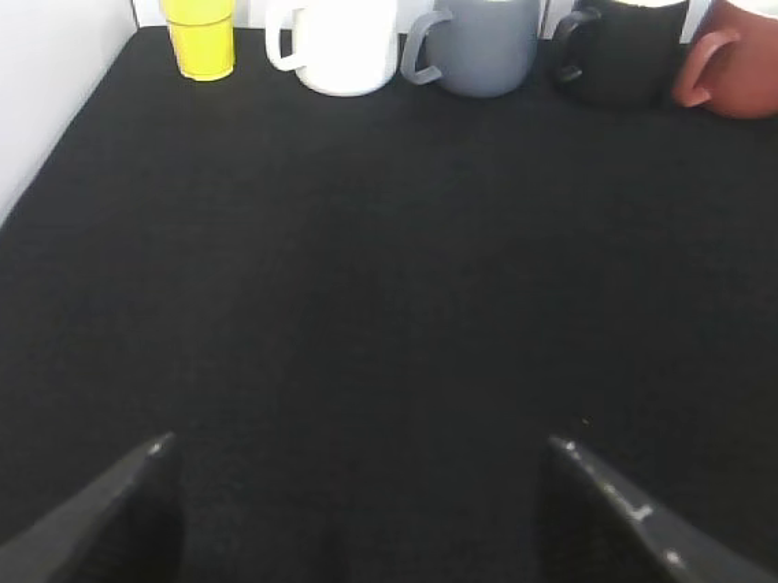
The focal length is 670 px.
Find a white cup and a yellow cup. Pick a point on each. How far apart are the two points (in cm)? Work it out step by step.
White cup: pixel (339, 41), depth: about 49.9 cm
Yellow cup: pixel (200, 36), depth: about 52.7 cm
Difference across the image: about 10.9 cm
Depth difference = 52.7 - 49.9 = 2.8 cm
Straight-line distance = sqrt(difference across the image^2 + depth difference^2) = sqrt(10.9^2 + 2.8^2) = 11.3 cm
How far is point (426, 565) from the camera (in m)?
0.269
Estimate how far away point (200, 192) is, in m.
0.444
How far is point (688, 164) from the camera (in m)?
0.458
